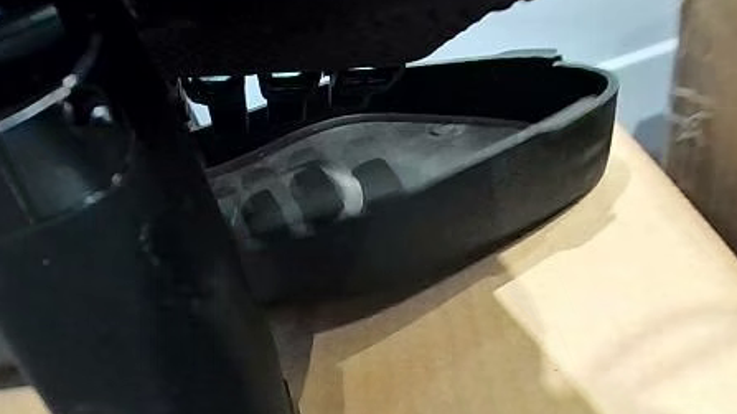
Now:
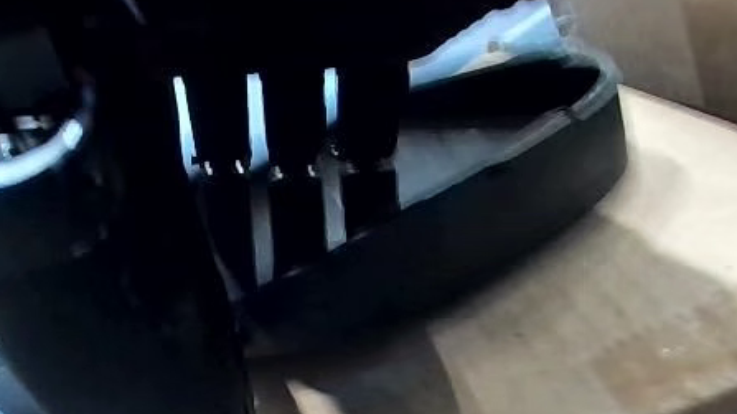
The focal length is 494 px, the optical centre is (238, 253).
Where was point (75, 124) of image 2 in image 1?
moved
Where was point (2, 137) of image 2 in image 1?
moved
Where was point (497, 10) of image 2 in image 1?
on the gripper
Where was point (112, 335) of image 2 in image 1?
on the gripper
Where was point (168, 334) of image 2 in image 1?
on the gripper
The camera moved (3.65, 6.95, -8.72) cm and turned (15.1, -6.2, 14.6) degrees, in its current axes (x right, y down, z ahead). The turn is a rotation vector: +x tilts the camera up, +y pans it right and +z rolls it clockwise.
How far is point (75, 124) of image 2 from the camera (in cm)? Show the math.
Same point in image 1: it moved, so can't triangulate
Depth by eye ~ 5.3 cm
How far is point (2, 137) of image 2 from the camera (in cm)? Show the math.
Same point in image 1: it moved, so can't triangulate
Depth by eye ~ 5.6 cm
